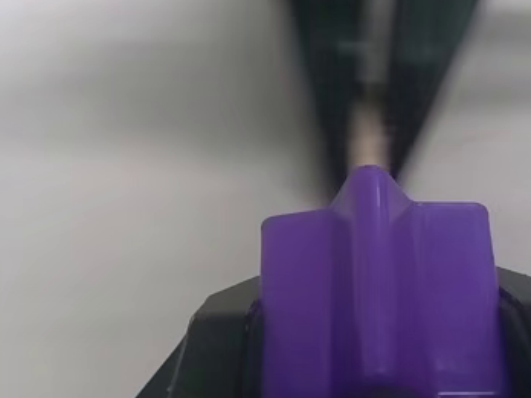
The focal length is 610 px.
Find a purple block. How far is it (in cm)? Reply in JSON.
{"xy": [377, 305], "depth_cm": 6.9}
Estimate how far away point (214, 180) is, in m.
0.119
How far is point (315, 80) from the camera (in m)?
0.105
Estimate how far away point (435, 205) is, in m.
0.081
